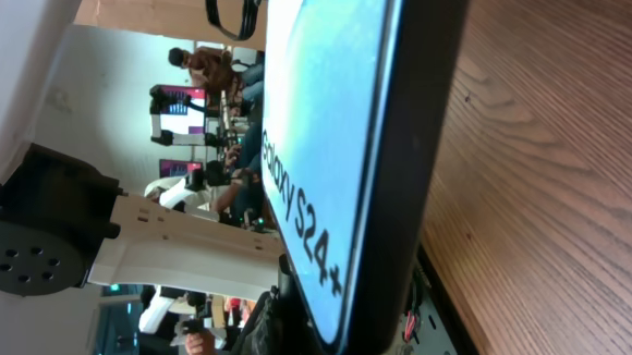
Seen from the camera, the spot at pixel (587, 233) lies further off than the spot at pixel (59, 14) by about 9 cm.
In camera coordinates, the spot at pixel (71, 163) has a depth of 27 cm.
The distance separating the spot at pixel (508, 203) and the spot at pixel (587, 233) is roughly 7 cm.
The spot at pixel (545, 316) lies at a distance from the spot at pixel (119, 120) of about 434 cm.
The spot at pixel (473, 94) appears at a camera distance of 37 cm.
